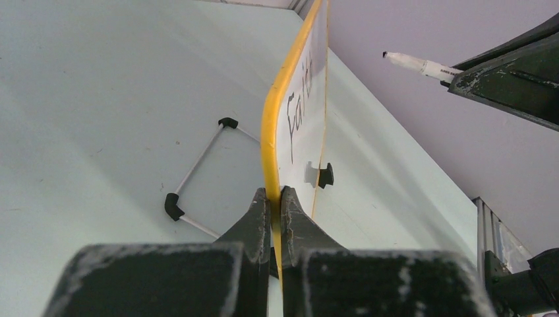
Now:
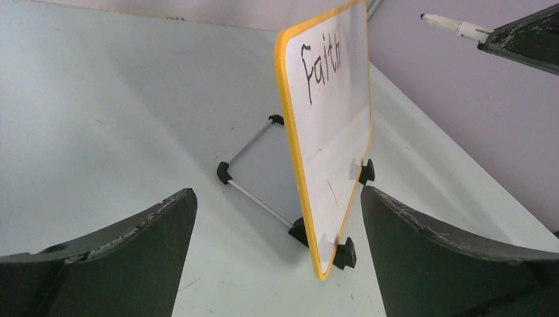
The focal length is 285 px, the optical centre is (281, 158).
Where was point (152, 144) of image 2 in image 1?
[74, 183]
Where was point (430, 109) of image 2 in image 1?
[375, 88]
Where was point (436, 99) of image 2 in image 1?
[381, 78]
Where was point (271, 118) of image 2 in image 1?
[221, 122]
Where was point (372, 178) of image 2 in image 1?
[331, 182]
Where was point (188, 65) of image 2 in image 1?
[110, 58]
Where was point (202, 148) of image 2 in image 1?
[142, 178]
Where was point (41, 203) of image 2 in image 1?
out of view
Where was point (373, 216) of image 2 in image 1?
on the gripper
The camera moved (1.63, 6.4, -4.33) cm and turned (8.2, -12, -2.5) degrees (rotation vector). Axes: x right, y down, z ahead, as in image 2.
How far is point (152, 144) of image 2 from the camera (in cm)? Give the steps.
In image 1: (74, 183)
Lens distortion: small
Corrected for the turn = (74, 183) rotated by (-8.2, 12, 2.5) degrees = (150, 213)
Parallax in y = 213 − 144 = 69 px
Pixels from centre = 213 − 158 = 55 px
Depth = (focal length × move down − pixels from centre × move ahead) ÷ parallax = (285 × 6.4 − 55 × (-4.33)) ÷ 69 = (1824 − (-238.15)) ÷ 69 = 2062.15 ÷ 69 = 29.9 cm
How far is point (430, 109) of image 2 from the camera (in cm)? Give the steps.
In image 1: (375, 88)
Lens distortion: small
Corrected for the turn = (375, 88) rotated by (-8.2, 12, 2.5) degrees = (446, 131)
Parallax in y = 131 − 109 = 22 px
Pixels from centre = 131 − 158 = -27 px
Depth = (focal length × move down − pixels from centre × move ahead) ÷ parallax = (285 × 6.4 − (-27) × (-4.33)) ÷ 22 = (1824 − 116.91) ÷ 22 = 1707.09 ÷ 22 = 77.6 cm
